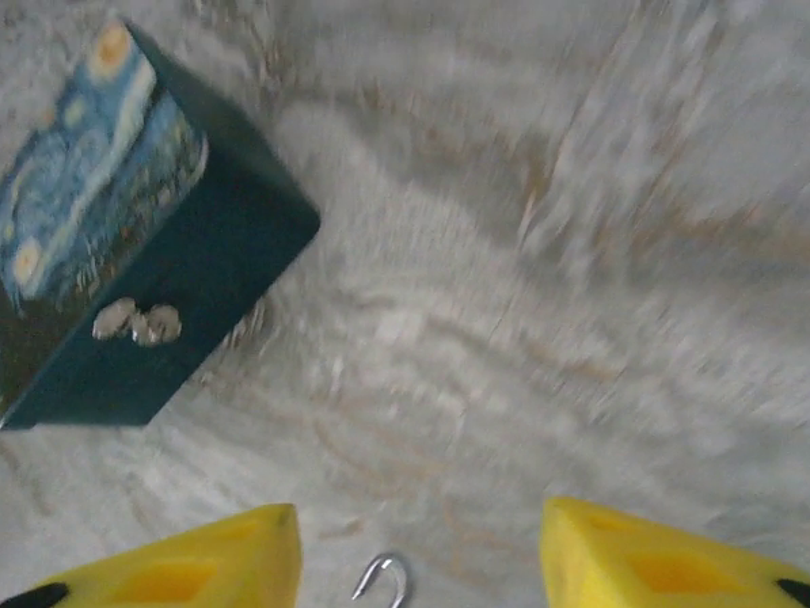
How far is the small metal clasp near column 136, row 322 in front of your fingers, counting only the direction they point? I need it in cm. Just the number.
14.6
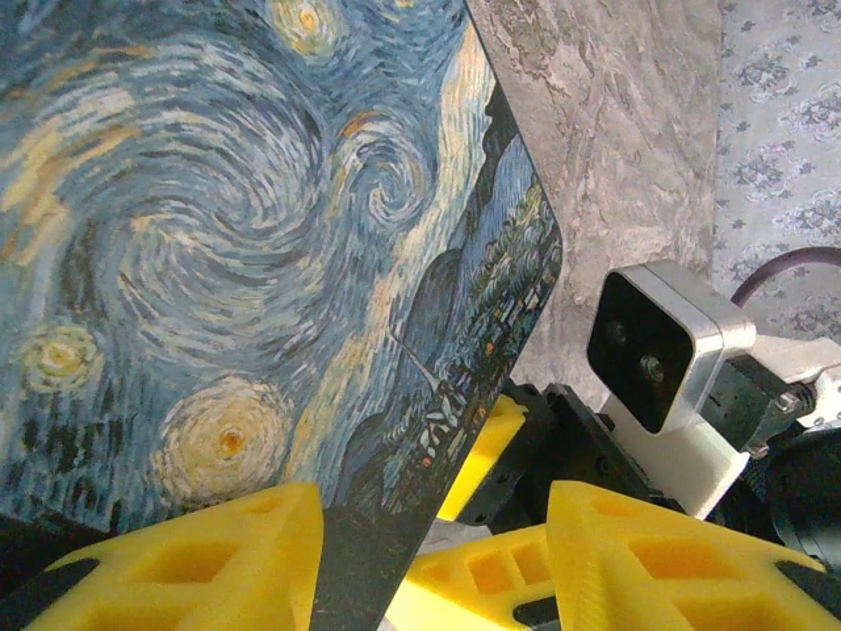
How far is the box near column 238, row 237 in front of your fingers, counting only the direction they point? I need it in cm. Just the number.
1.4
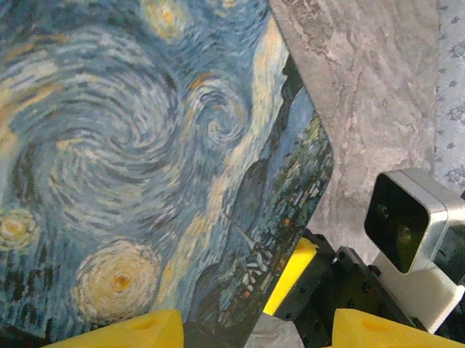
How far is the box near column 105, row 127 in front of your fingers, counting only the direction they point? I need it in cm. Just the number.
1.5
